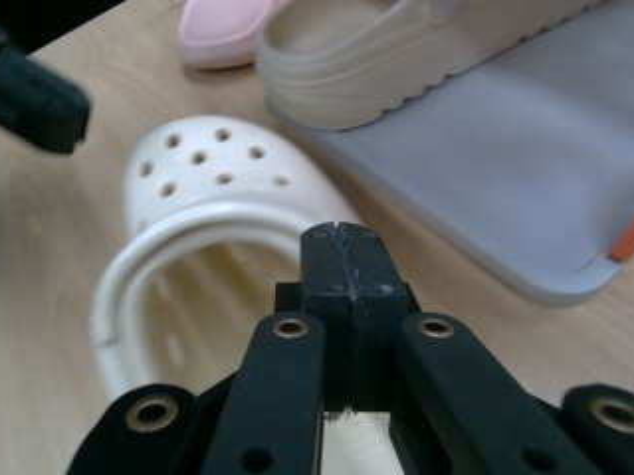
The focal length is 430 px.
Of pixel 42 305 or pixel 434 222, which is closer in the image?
pixel 434 222

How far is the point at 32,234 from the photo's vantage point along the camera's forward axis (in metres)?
0.28

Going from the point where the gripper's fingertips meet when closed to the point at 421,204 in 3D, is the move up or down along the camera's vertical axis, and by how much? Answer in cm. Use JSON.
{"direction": "up", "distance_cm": 2.3}

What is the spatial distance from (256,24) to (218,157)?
0.18 metres

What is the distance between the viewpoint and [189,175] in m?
0.19

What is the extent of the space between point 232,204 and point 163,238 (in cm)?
2.5

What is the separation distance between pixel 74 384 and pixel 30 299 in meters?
0.07

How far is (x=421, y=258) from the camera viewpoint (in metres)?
0.22

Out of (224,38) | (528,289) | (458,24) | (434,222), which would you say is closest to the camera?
(528,289)

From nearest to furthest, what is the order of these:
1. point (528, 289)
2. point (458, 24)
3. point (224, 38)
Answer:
point (528, 289) < point (458, 24) < point (224, 38)

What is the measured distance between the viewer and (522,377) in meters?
0.18

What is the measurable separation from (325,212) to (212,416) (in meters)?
0.12

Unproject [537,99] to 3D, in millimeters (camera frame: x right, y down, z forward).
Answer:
(125, -78, 247)

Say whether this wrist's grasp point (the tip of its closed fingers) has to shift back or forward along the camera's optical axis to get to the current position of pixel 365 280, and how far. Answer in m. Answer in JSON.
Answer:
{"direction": "back", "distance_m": 0.031}

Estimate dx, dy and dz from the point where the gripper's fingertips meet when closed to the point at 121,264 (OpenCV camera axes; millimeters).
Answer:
(-72, 3, 33)

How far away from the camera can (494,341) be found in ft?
0.61

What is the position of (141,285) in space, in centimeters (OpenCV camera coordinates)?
(-6.4, 1.8, 15.5)

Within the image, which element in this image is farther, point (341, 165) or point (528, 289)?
point (341, 165)

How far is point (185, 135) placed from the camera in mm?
202

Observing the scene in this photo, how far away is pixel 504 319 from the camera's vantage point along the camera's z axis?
19.2 cm

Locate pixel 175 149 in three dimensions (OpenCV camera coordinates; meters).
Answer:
(-0.066, -0.041, 0.198)

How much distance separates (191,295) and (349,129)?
0.14 metres

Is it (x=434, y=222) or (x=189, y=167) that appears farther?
(x=434, y=222)

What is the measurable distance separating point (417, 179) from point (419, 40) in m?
0.08

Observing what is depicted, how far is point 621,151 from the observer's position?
21.7 centimetres

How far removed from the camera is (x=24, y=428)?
20.6cm

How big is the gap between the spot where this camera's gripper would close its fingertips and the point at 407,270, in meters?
0.11
